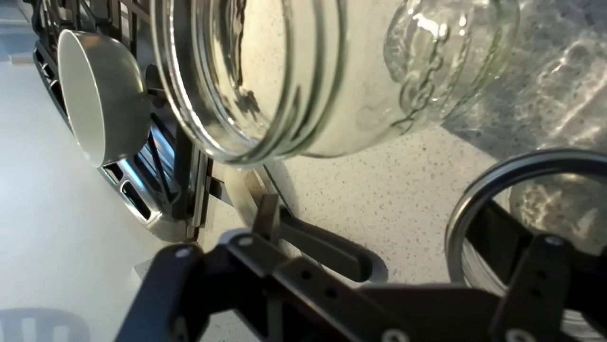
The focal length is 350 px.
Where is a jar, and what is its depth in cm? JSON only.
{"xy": [308, 77], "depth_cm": 9.6}
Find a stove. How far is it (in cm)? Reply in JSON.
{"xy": [157, 179], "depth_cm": 53.4}
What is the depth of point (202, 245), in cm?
57.8
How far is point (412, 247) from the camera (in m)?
0.282
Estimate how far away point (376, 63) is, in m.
0.111
